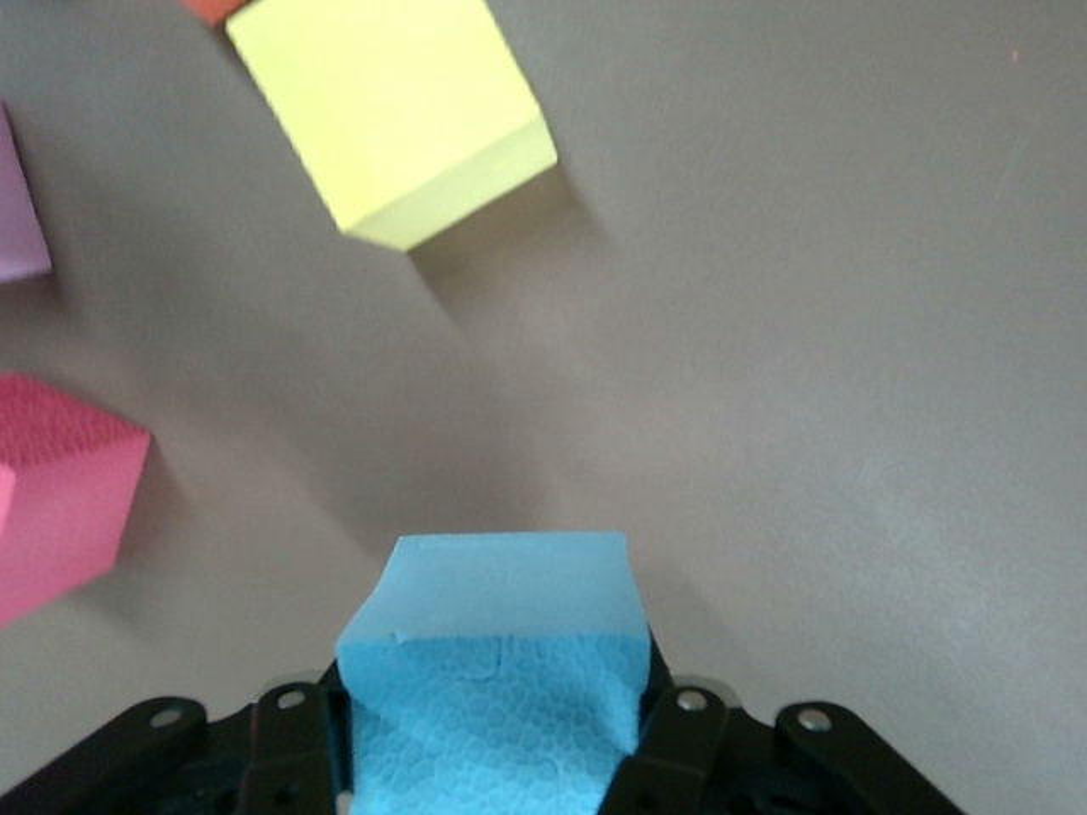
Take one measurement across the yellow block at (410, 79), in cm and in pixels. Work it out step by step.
True span ≈ 6.0 cm
Edge pixels: (294, 146), (498, 30)
Apparent span = sqrt((498 - 294)^2 + (146 - 30)^2) = 235 px
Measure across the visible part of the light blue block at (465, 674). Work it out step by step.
True span ≈ 5.4 cm
Edge pixels: (342, 674), (647, 674)
Apparent span = 647 - 342 = 305 px
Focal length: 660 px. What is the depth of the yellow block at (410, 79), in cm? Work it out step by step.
Distance = focal length * true span / apparent span = 660 * 6.0 / 235 = 16.9 cm
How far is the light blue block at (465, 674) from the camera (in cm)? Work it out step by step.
Distance = focal length * true span / apparent span = 660 * 5.4 / 305 = 11.7 cm
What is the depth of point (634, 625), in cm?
11.9
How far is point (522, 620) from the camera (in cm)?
12.1
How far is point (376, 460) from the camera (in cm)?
24.6
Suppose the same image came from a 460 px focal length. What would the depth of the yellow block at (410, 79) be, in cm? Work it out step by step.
Distance = focal length * true span / apparent span = 460 * 6.0 / 235 = 11.7 cm
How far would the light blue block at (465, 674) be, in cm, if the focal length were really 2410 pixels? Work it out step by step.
Distance = focal length * true span / apparent span = 2410 * 5.4 / 305 = 42.7 cm
